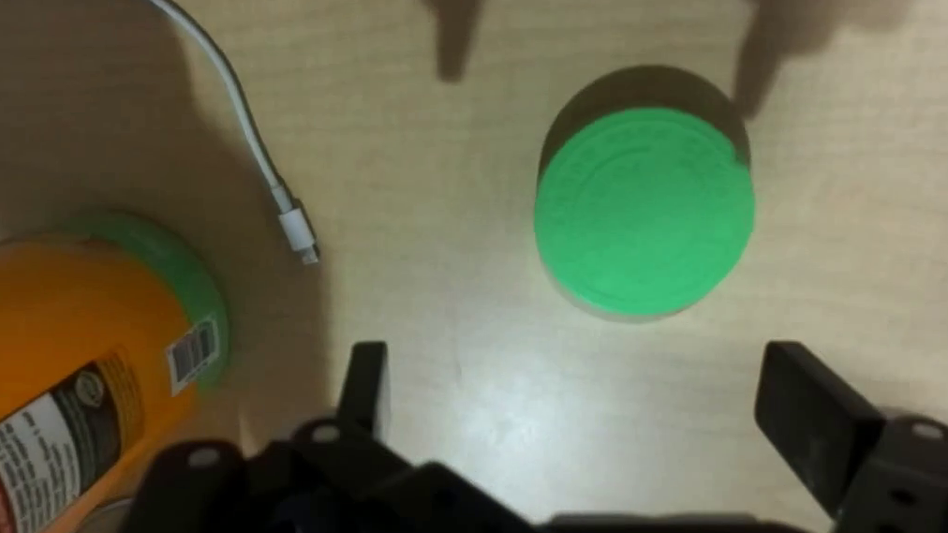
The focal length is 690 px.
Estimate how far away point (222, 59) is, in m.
0.24
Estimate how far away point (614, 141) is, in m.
0.22
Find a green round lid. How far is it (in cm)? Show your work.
Pixel: (646, 185)
Edge pixels: (535, 211), (753, 211)
Span in the image = 753 − 535 = 218 px
Real span ≈ 6.9 cm
Distance from the camera = focal length × real span ÷ span in the image = 690 × 6.9 ÷ 218 = 21.8 cm
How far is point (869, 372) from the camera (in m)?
0.25
